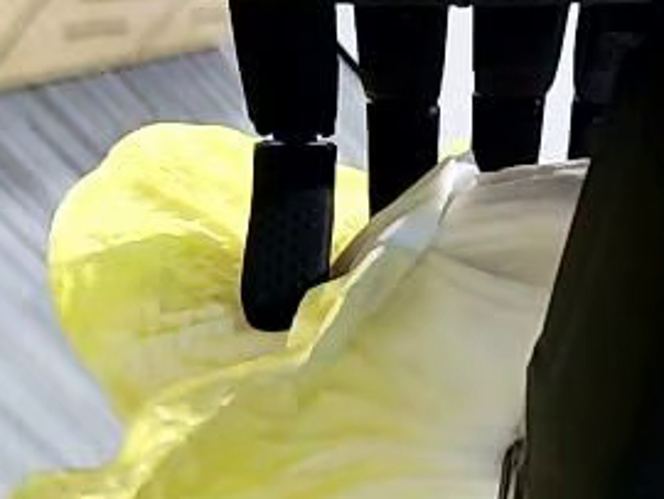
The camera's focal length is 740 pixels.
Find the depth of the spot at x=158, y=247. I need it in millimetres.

Approximately 167 millimetres

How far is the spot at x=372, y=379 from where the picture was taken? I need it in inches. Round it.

Approximately 6 inches

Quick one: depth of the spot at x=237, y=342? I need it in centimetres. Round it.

Approximately 16 centimetres

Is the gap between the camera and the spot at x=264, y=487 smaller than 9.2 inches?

Yes

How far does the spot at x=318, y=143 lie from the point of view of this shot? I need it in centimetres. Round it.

Approximately 16 centimetres

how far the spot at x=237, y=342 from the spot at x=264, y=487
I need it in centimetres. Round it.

Approximately 3 centimetres

